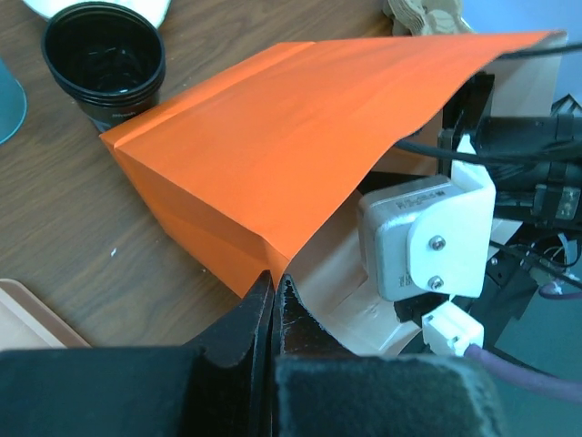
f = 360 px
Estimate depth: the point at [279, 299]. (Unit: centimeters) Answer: Somewhere near 11.1 centimeters.
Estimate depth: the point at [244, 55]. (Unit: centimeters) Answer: Somewhere near 45.1 centimeters.
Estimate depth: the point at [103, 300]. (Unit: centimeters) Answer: Somewhere near 33.0 centimeters.
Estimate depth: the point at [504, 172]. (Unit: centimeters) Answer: Somewhere near 17.5 centimeters.
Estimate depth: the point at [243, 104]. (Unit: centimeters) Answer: Somewhere near 24.0 centimeters.
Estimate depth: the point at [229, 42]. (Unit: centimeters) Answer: Somewhere near 45.0 centimeters.
